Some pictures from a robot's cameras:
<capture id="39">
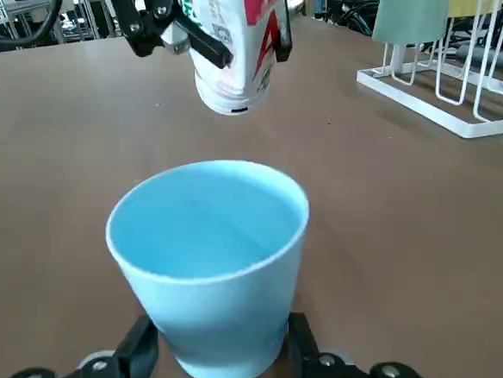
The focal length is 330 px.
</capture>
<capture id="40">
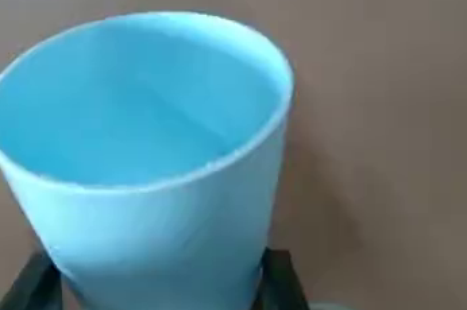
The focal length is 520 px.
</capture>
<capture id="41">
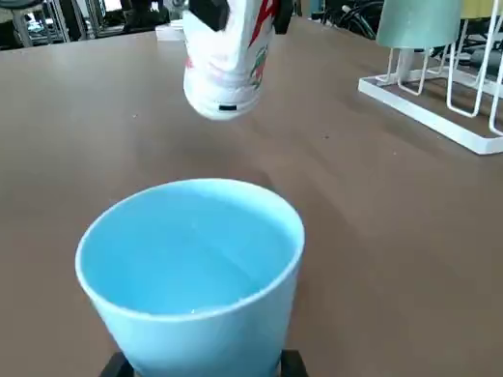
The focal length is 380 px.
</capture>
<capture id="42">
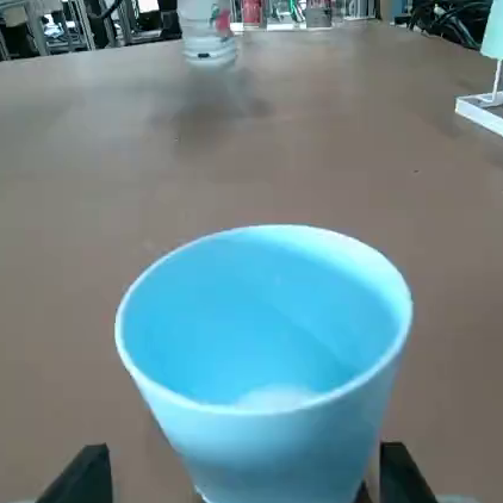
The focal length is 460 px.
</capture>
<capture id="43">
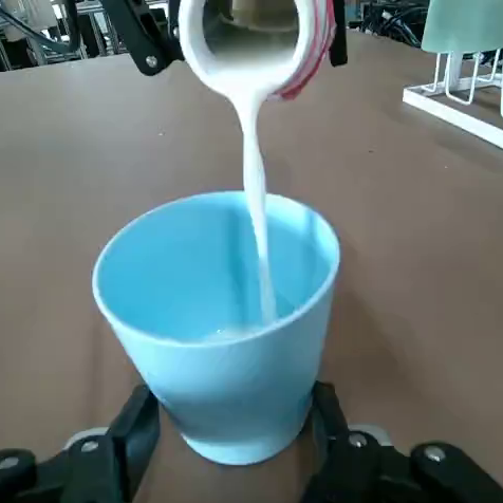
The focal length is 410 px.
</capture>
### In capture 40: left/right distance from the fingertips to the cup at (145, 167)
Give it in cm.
left 0.8

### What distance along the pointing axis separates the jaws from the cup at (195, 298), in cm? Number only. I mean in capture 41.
2.8

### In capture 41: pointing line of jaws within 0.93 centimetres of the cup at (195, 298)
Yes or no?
No

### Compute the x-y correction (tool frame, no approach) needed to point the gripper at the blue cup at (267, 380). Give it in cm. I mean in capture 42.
right 0.6, then up 1.5

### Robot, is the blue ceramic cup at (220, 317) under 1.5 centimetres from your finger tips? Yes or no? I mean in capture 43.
No

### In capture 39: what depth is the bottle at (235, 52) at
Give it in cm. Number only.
18.2

